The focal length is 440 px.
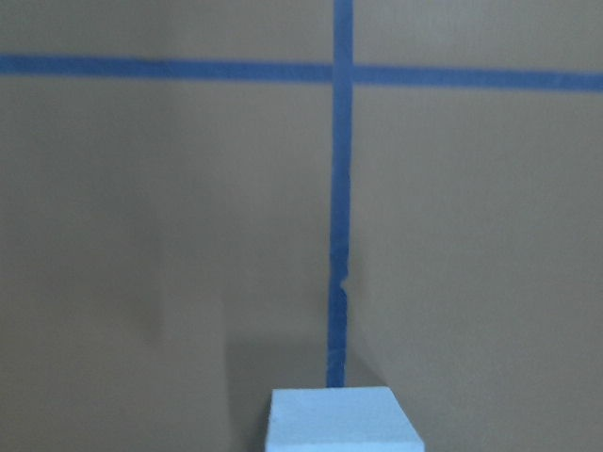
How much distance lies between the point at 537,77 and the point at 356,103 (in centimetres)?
9.2

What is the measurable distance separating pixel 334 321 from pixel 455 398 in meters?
0.074

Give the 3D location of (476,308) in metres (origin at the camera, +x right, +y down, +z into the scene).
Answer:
(0.088, 0.041, 0.221)

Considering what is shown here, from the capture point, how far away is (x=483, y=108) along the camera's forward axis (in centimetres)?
21.9

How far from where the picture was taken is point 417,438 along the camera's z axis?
16.8 cm

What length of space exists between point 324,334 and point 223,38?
15.5 centimetres

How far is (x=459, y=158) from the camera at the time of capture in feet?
0.719

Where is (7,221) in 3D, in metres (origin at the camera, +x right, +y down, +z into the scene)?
(-0.145, -0.003, 0.215)

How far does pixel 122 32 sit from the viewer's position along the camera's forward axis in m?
0.213

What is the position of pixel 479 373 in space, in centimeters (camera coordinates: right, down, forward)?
(9.0, 7.4, 22.3)

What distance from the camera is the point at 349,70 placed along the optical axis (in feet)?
0.710

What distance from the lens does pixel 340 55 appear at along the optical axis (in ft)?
0.709

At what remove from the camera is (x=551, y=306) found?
0.222m

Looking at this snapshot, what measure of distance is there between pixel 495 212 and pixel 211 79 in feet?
0.512

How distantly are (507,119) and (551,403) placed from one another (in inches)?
5.80

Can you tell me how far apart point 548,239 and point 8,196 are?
271 mm

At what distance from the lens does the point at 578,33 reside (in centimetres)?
21.9

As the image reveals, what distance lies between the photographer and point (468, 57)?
218 millimetres
